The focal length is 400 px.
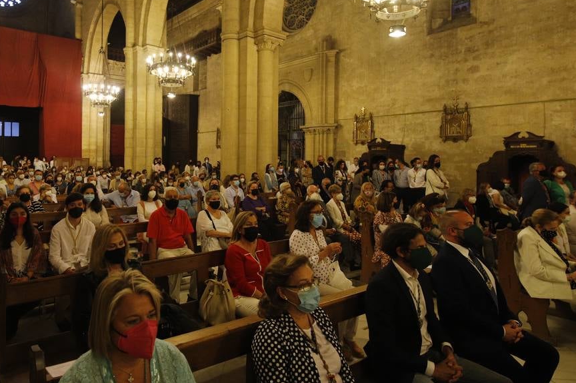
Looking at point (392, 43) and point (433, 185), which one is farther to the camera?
point (392, 43)

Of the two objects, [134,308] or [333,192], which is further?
[333,192]

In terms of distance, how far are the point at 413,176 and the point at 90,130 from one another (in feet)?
50.3

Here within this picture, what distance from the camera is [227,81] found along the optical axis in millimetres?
9600

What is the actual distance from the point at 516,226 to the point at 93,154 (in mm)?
17978

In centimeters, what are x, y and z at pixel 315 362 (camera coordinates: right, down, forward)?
(11, 79, 197)

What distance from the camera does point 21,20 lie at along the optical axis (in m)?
21.1

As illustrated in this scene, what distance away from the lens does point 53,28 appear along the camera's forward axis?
865 inches

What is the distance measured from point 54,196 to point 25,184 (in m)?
1.47

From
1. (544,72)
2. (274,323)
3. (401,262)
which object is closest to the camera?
(274,323)

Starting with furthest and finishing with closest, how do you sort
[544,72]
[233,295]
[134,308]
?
[544,72], [233,295], [134,308]

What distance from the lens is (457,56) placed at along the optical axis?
12.1 m

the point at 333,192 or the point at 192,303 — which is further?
the point at 333,192

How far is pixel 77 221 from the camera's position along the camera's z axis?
371cm

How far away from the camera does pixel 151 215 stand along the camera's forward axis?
4.58m

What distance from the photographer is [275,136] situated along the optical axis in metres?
10.1

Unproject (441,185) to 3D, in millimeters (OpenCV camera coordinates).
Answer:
(3134, -163, 8948)

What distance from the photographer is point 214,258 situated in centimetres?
374

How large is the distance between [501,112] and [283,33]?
624cm

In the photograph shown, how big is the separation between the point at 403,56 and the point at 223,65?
6370 mm

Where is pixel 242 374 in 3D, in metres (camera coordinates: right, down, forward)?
(-0.39, 1.47, 3.35)

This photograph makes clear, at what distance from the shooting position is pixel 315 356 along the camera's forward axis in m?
2.00

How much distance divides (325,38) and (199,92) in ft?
28.1
